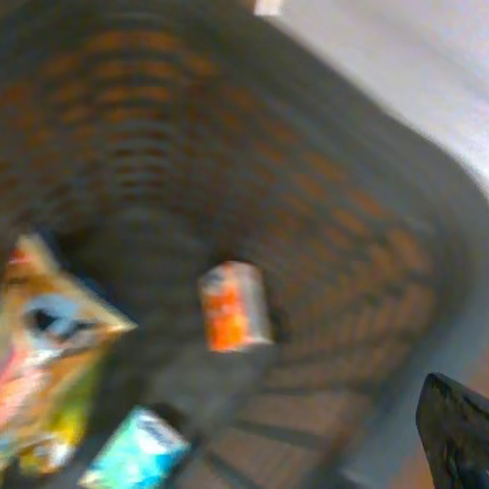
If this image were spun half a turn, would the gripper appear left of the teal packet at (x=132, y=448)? yes
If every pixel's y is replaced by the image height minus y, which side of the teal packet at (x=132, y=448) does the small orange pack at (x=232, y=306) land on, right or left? right
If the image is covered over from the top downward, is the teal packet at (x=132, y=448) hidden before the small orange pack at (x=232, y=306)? no
